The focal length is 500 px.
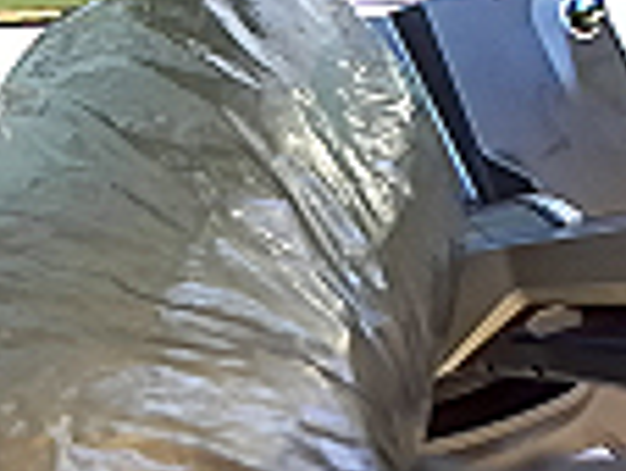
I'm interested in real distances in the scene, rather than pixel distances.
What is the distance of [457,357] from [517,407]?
188 millimetres

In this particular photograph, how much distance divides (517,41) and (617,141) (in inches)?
6.07

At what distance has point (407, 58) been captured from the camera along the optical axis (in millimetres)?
585

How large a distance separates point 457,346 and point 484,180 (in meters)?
0.279

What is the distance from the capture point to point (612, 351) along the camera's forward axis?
25.5 cm

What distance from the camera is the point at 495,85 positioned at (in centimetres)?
56.4

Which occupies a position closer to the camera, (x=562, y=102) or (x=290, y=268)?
(x=290, y=268)

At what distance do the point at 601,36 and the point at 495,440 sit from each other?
469 mm

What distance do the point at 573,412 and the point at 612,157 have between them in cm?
27.8

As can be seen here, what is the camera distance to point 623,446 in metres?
0.498

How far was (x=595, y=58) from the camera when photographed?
0.606 m

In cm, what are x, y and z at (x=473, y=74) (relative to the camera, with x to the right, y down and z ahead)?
(17.1, -17.3, 56.1)

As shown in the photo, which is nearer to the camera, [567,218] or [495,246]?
[495,246]

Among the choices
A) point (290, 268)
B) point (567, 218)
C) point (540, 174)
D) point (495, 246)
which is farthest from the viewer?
point (540, 174)

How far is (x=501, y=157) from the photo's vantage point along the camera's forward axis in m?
0.538

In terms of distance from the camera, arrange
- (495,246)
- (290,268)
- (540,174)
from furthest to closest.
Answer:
1. (540,174)
2. (495,246)
3. (290,268)

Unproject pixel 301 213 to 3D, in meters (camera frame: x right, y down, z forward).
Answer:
(-0.003, -0.006, 0.146)

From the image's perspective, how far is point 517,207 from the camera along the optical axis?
44.1 centimetres

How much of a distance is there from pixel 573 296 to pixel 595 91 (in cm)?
44.2

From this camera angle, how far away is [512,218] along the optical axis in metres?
0.427

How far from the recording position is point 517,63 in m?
0.580

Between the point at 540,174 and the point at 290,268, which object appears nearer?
the point at 290,268

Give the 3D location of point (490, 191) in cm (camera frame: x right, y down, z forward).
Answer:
(18.0, -4.6, 53.8)
